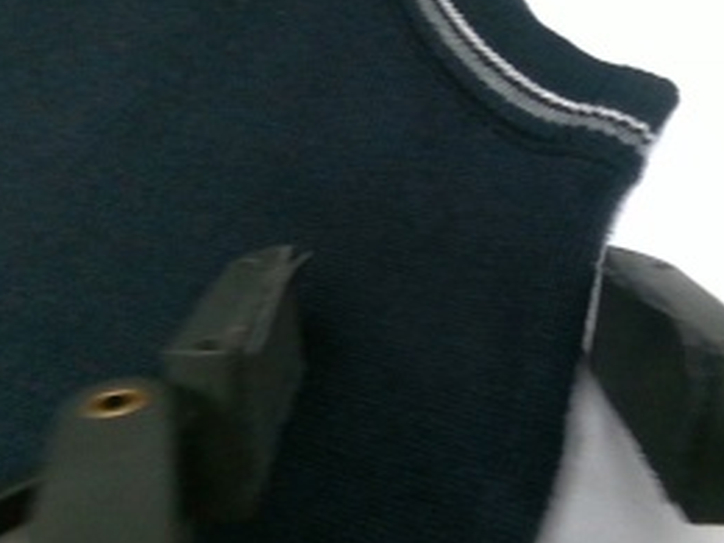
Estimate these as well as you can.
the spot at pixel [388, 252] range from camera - 11 cm
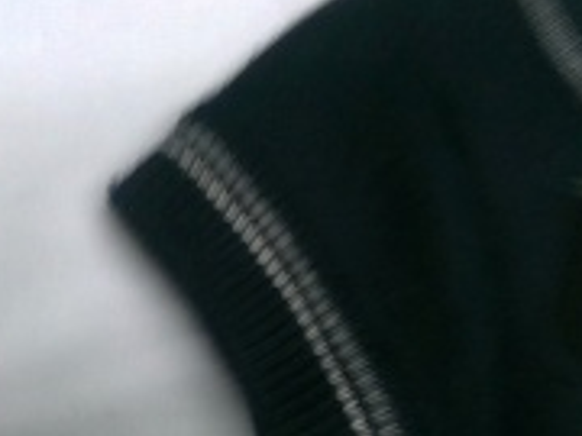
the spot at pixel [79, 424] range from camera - 11 cm
